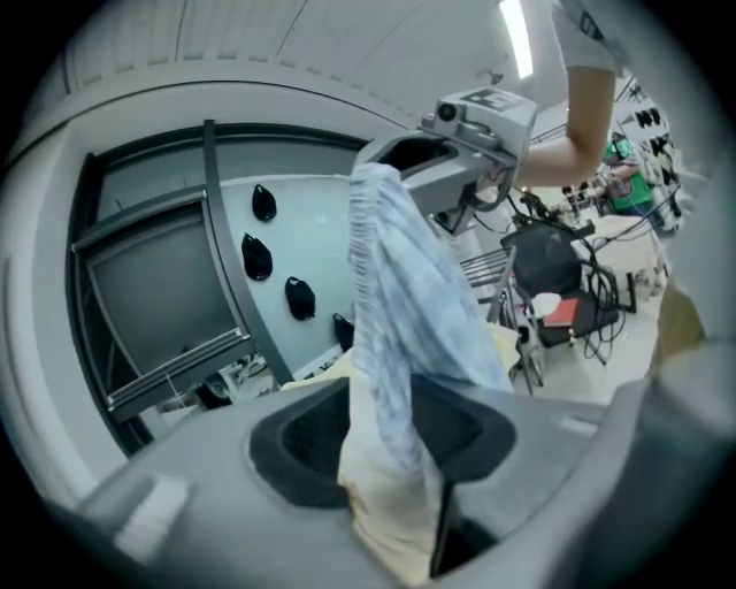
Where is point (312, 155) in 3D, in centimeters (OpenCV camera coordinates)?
(-57.7, -119.1, 125.8)

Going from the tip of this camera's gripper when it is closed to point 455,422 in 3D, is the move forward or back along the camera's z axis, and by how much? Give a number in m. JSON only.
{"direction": "back", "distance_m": 0.053}

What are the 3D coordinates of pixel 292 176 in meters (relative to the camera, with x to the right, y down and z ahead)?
(-0.616, -0.828, 1.058)

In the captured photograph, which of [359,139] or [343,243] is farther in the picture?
[359,139]

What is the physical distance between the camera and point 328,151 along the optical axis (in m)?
1.39

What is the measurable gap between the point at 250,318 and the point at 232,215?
2.006 ft

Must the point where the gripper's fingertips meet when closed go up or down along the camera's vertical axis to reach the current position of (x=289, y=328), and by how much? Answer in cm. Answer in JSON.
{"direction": "down", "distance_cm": 15.2}

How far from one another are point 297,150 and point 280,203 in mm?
676

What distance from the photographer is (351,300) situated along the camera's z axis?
1140mm

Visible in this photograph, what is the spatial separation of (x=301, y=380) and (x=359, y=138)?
2300mm

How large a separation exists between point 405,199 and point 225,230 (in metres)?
0.96

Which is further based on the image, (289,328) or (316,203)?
(316,203)

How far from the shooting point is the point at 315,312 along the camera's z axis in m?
0.97

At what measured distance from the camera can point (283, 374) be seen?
0.69 meters

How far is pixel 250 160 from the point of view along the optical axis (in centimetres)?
90.3

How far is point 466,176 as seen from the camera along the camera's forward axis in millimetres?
90

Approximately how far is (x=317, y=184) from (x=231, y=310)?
1071 mm

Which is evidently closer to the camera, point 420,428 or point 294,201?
point 420,428

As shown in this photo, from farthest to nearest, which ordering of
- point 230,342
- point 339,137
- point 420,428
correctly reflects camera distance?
point 339,137 → point 230,342 → point 420,428

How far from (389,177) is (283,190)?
1280 millimetres

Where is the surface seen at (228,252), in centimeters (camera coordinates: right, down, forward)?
(-68.4, -17.3, 64.4)

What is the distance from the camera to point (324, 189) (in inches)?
47.61

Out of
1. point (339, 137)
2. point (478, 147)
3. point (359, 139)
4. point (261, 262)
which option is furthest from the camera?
point (359, 139)

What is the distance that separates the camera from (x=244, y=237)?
76.8cm

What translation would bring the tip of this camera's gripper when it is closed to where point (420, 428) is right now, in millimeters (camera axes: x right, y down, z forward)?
(16, 23, -31)

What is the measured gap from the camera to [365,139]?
1.62 metres

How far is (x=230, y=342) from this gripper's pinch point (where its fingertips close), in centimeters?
82.2
